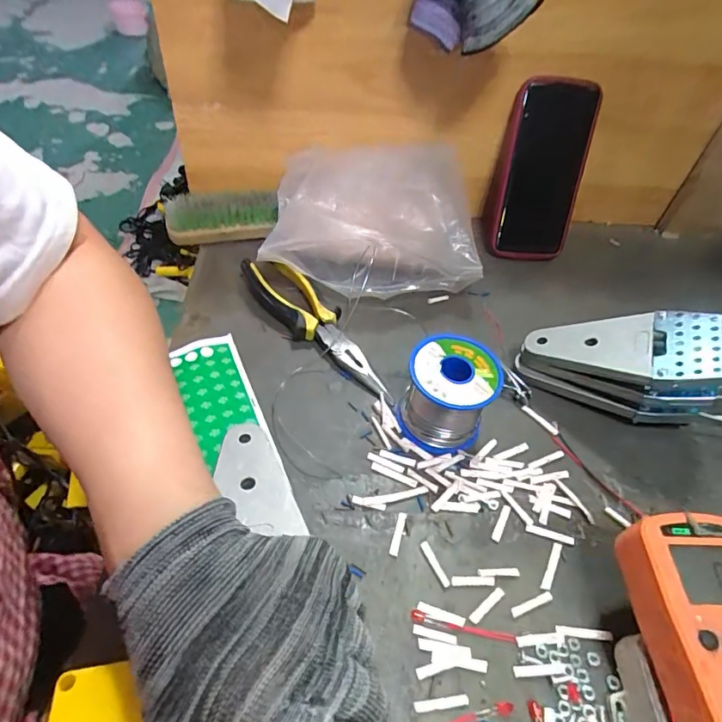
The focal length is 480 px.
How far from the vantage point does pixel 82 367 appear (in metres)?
0.26

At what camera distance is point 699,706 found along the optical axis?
0.701ft

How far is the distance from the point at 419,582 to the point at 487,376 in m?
0.14

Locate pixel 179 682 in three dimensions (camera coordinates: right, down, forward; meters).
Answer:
(-0.067, 0.118, 0.177)

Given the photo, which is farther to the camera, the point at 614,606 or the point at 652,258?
the point at 652,258

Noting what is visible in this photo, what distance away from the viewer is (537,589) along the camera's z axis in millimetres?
302

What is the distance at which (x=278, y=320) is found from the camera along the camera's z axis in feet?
1.44

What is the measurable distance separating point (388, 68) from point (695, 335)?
1.164 feet

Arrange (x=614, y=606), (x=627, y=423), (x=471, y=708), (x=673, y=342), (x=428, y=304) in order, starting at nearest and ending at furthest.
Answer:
(x=471, y=708) < (x=614, y=606) < (x=673, y=342) < (x=627, y=423) < (x=428, y=304)

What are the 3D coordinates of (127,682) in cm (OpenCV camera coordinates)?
(-10.4, 14.3, 21.5)

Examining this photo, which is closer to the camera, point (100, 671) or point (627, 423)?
point (100, 671)

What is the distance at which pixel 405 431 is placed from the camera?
1.217ft

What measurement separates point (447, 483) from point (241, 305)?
24.7 cm

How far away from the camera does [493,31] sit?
37.8 centimetres

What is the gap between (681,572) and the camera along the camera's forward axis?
246 mm

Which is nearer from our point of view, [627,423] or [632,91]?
[627,423]

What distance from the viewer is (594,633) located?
28.7 centimetres

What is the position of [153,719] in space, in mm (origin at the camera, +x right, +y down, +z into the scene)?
(-77, 133, 177)

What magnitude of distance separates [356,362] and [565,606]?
0.23 meters

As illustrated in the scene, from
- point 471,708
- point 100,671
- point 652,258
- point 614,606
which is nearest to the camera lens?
point 100,671

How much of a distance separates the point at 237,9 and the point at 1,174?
10.18 inches

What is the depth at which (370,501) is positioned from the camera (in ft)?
1.08
